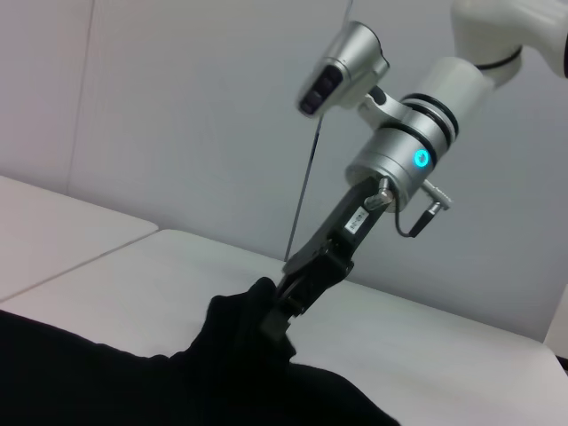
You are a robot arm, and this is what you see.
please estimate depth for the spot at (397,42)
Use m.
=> About 0.728 m
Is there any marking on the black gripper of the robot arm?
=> Yes, there is a small white label with dark print on it.
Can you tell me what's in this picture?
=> A white and silver robot arm with a black gripper and a camera mounted on it reaches down over a white table in front of a pale wall, with dark shapes in the foreground.
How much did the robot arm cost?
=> I can't tell its price from a photo.
